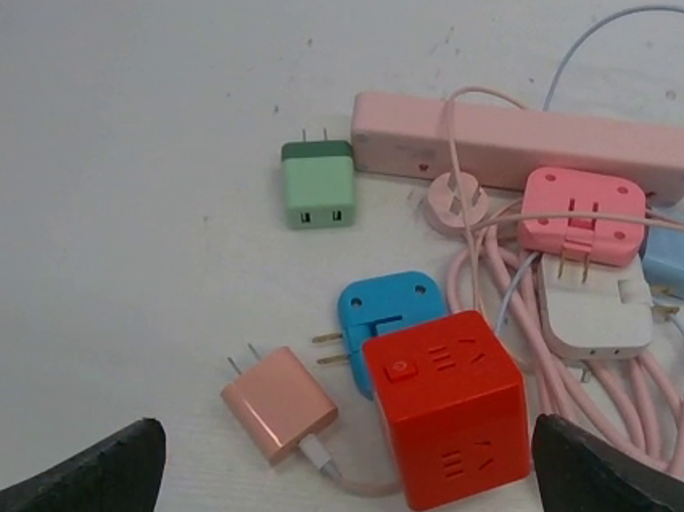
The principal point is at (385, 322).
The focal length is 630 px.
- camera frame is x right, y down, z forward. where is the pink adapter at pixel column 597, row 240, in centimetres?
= [11.1, -4.2, 32.6]
